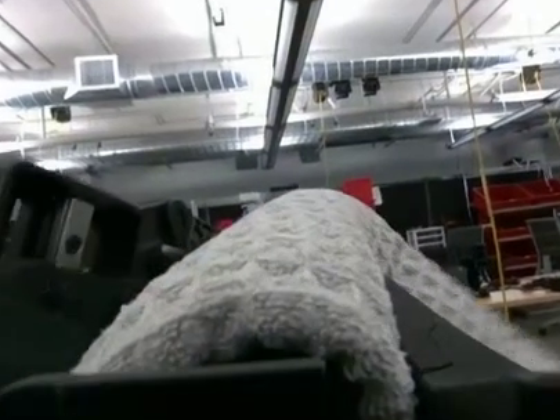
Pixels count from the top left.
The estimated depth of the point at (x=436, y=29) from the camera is 3.69 meters.
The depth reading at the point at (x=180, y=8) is 3.19 meters.
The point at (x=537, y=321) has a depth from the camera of 4.06 meters.
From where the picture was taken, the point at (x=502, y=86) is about 4.63 meters away.
